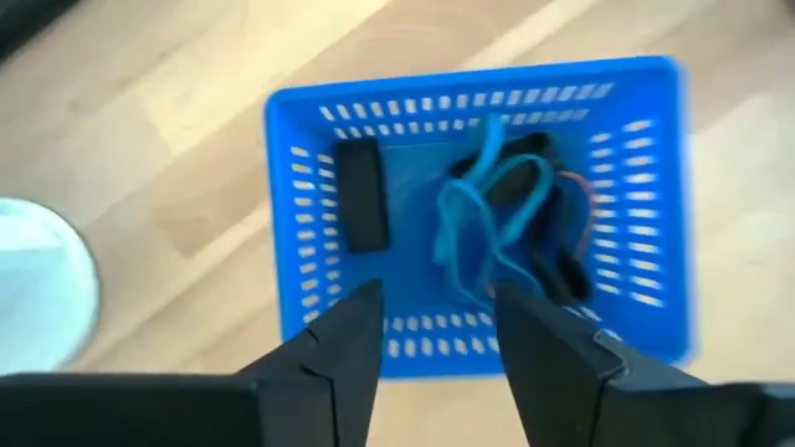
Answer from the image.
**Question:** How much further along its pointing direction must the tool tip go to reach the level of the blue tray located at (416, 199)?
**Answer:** Roughly 0.102 m.

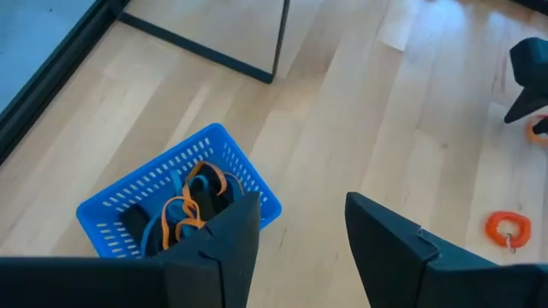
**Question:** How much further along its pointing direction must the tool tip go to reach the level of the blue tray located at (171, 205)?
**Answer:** Roughly 0.151 m.

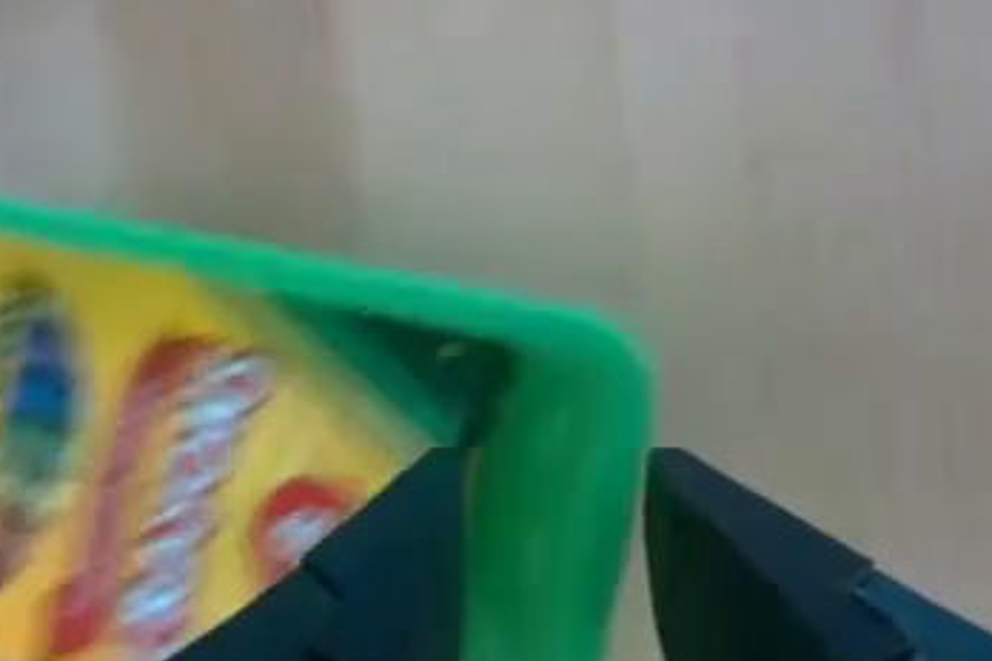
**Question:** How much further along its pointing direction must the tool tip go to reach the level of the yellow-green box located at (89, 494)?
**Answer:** Roughly 0.030 m.

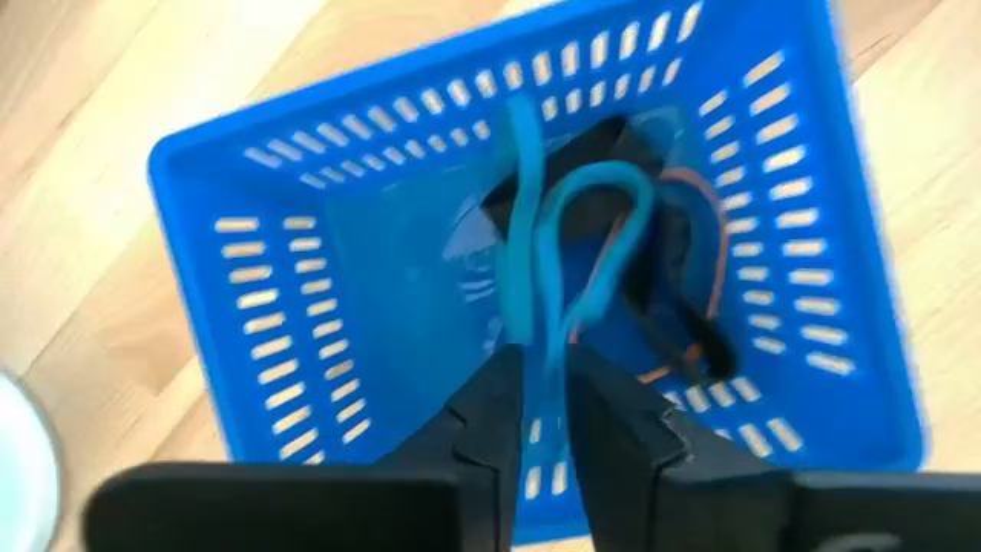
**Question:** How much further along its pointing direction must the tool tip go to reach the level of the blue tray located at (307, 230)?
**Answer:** Roughly 0.061 m.

